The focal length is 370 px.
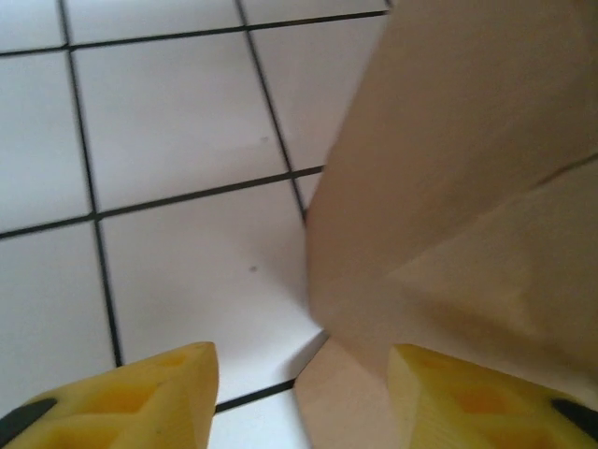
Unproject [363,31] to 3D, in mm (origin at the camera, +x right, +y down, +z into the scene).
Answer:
(42, -125, 236)

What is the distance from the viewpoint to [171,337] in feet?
0.547

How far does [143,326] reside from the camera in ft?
0.546

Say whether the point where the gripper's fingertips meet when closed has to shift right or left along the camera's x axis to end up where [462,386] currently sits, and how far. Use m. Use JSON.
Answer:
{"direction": "right", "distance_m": 0.031}

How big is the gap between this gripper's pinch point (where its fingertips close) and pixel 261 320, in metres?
0.084

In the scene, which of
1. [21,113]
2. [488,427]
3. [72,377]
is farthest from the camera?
[21,113]

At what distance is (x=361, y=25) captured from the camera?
23.7 centimetres

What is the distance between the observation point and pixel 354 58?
22.9 cm

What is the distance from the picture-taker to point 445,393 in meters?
0.068

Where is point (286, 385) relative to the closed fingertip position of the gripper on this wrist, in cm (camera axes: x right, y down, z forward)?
(-0.6, 3.8, 7.4)

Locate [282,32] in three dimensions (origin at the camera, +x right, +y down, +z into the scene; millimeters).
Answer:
(-9, -119, 226)

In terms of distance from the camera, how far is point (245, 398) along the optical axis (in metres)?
0.164

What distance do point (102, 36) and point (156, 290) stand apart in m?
0.148

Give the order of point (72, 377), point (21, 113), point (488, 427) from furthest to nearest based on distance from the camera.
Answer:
point (21, 113) > point (72, 377) > point (488, 427)

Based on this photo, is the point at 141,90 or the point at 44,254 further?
the point at 141,90

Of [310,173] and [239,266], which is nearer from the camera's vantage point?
[239,266]

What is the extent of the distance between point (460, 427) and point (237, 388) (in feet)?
0.413

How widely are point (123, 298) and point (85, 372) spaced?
0.111 ft

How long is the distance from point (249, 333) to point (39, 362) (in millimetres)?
90

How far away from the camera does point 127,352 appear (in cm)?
16.2

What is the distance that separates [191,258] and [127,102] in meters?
0.093

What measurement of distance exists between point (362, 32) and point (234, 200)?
14.1 centimetres

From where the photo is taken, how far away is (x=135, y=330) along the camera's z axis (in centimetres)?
16.5

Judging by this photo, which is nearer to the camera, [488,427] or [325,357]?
[488,427]

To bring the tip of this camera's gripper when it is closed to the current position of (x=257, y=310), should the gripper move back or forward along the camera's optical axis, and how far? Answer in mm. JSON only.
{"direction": "forward", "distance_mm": 82}

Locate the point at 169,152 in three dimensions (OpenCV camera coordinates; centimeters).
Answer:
(-6.7, -3.9, 19.2)

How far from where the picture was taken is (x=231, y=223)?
0.612 feet
